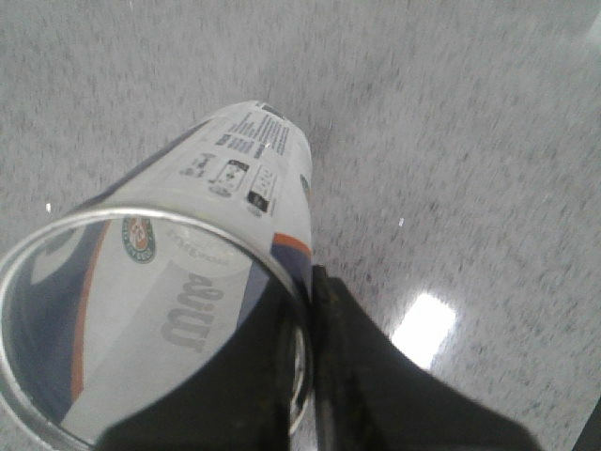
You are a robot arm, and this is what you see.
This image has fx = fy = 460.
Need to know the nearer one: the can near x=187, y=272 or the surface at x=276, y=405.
the surface at x=276, y=405
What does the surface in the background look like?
It is a smooth grey surface with light speckles and a bright reflection on it.
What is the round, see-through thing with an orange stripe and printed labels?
A clear plastic tennis ball can
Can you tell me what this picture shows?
A clear tube-shaped container with printed labels is seen close up above a speckled grey surface, next to a blurry dark gripper.
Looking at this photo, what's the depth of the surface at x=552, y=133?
32.8 cm
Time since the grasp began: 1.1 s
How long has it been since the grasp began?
1.1 s
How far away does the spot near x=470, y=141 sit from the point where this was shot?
33.0 cm
